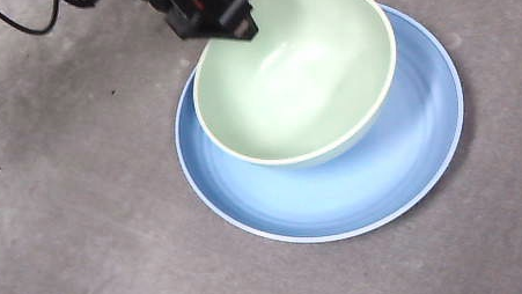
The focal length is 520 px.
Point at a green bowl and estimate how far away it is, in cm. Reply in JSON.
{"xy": [293, 95], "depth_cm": 39.8}
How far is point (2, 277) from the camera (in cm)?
41.9
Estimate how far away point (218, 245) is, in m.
0.381
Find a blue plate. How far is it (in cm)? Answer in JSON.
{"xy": [344, 198], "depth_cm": 36.4}
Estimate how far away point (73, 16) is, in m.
0.514
